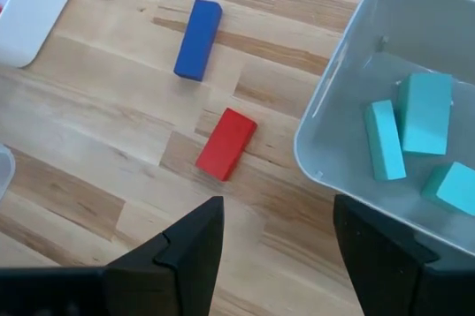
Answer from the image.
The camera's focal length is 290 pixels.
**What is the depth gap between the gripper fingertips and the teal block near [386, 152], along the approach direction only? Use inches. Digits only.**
4.2

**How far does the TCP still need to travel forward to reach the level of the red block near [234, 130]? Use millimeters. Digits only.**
153

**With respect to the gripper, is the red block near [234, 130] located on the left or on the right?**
left

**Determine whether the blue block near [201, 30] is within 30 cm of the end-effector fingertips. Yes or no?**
yes

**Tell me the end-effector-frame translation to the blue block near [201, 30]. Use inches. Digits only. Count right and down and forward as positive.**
[-2.5, -2.9, 8.0]

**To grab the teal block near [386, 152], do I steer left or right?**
right

